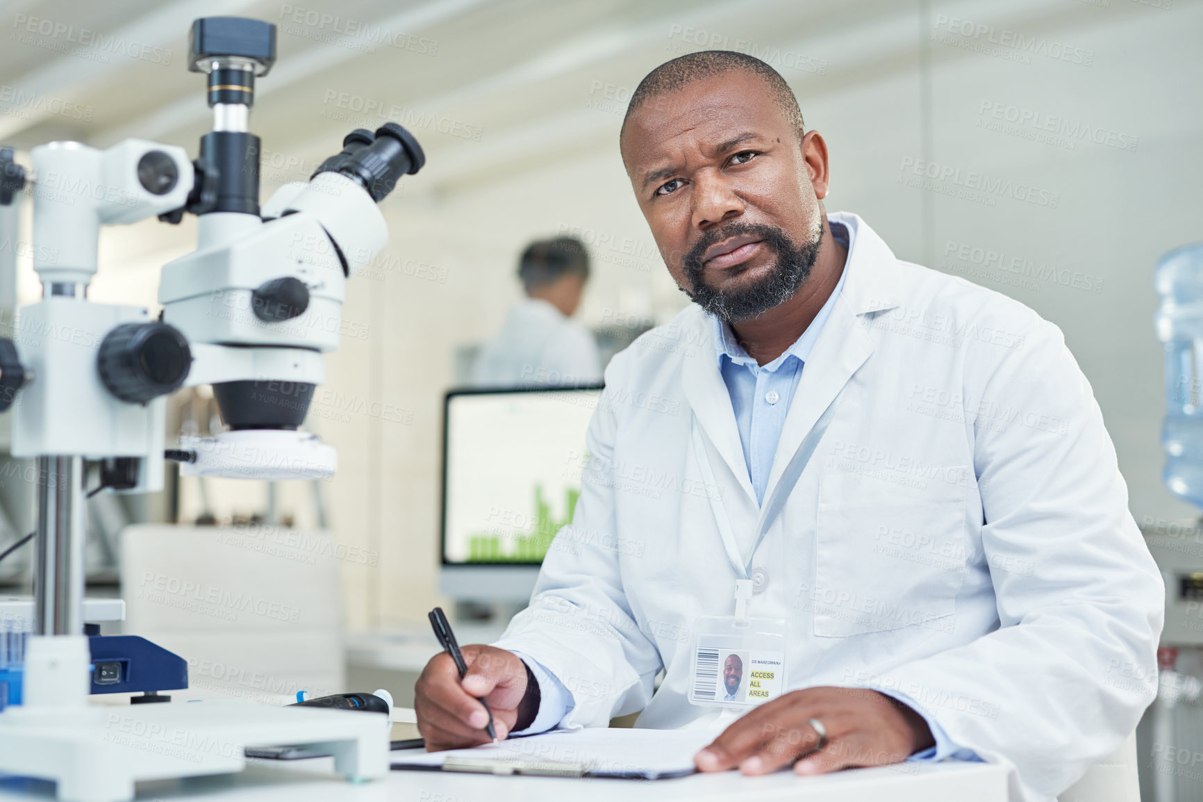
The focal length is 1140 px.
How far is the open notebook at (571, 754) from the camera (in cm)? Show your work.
Edges: (392, 754), (694, 760)
True size ≈ 23.5 cm
Size in the image = sqrt((694 - 392)^2 + (760 - 754)^2) = 302 px
Distance = focal length * true size / size in the image = 1140 * 23.5 / 302 = 88.7 cm
